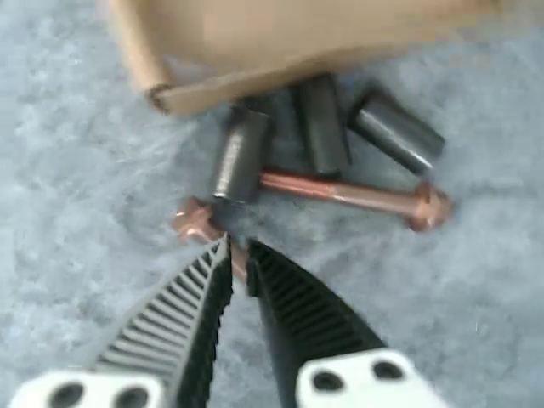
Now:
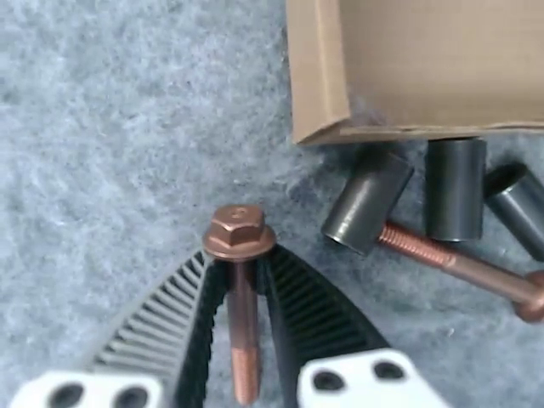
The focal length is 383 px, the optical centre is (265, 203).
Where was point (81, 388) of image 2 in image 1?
on the gripper
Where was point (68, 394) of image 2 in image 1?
on the gripper
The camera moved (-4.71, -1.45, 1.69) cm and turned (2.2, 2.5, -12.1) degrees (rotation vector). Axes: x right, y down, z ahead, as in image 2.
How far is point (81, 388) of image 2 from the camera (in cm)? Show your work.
Match in image 1: it moves with the camera, so can't triangulate
Depth ≈ 7.1 cm
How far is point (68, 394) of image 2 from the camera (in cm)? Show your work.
Match in image 1: it moves with the camera, so can't triangulate
Depth ≈ 7.1 cm
